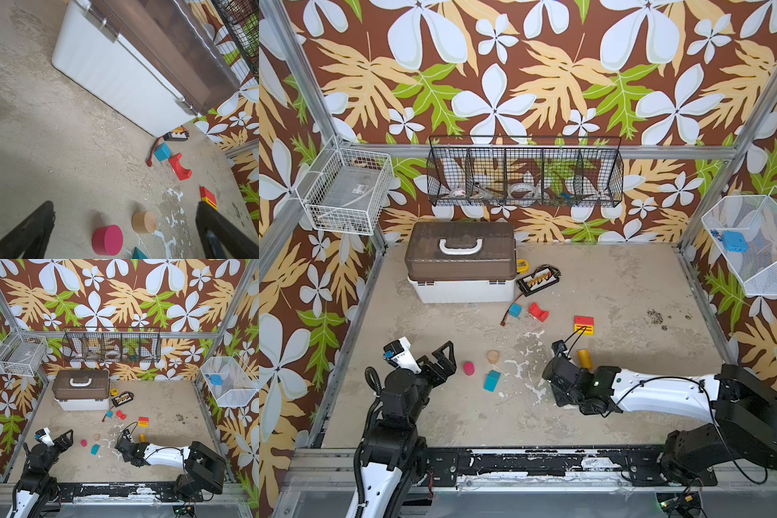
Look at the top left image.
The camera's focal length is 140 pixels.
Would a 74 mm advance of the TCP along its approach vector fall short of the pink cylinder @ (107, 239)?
no

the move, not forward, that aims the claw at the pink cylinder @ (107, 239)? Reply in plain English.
The alignment correction needed for the pink cylinder @ (107, 239) in the gripper's frame is 20 mm to the left and 106 mm down.

